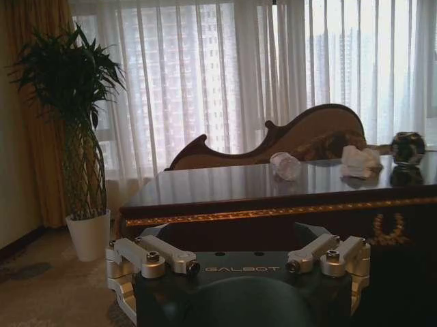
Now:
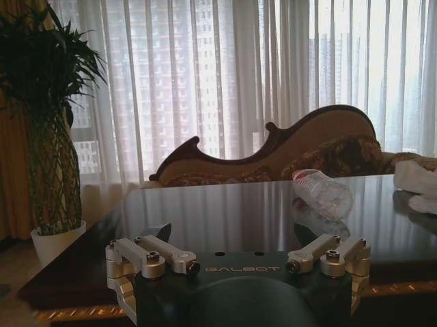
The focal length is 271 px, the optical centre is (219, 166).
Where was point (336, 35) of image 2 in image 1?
[329, 39]
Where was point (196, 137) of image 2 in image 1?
[204, 135]
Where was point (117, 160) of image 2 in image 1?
[134, 157]
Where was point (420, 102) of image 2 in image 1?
[409, 99]
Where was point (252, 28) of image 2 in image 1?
[253, 36]
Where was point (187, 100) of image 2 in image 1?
[194, 100]
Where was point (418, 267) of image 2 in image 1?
[318, 196]
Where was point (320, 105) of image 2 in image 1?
[316, 104]
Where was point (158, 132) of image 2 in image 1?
[169, 132]
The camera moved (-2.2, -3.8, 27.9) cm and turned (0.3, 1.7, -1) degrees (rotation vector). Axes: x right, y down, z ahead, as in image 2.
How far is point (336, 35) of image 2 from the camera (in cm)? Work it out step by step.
In image 1: (329, 39)
Lens distortion: small
Corrected for the turn = (329, 39) rotated by (-0.3, -1.7, 1) degrees = (322, 44)
Shift in x = 322 − 336 = -14 px
Pixels from centre = 322 − 219 = 103 px
Depth = (focal length × move right − pixels from centre × move ahead) ÷ shift = (271 × (-2.2) − 103 × 27.9) ÷ (-14) = (-596.2 − 2873.7) ÷ (-14) = -3469.9 ÷ (-14) = 247.8 cm
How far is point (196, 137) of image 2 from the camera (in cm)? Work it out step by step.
In image 1: (204, 135)
Lens distortion: small
Corrected for the turn = (204, 135) rotated by (-0.3, -1.7, 1) degrees = (196, 136)
Shift in y = 136 − 137 = -1 px, too small to triangulate
Depth ≈ 192.3 cm
